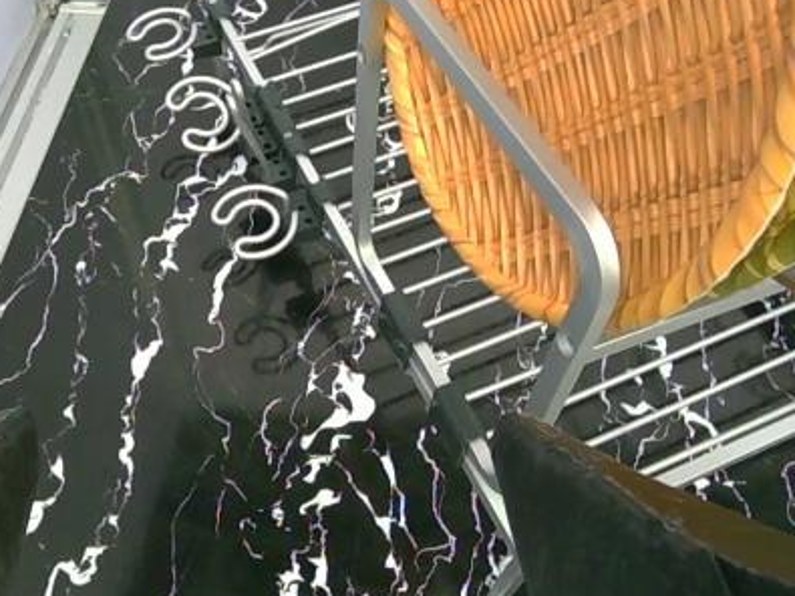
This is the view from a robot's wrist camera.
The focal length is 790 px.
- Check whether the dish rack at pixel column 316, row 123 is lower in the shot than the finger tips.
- No.
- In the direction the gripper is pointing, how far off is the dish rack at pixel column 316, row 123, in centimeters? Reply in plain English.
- The approach depth from the fingertips to the dish rack at pixel column 316, row 123 is about 39.4 cm.
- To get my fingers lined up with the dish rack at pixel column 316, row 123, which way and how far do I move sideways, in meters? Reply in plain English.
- The lateral offset of the dish rack at pixel column 316, row 123 from the gripper fingertips is 0.024 m to the right.
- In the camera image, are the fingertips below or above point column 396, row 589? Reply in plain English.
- The fingertips appear above point column 396, row 589 in the camera image.
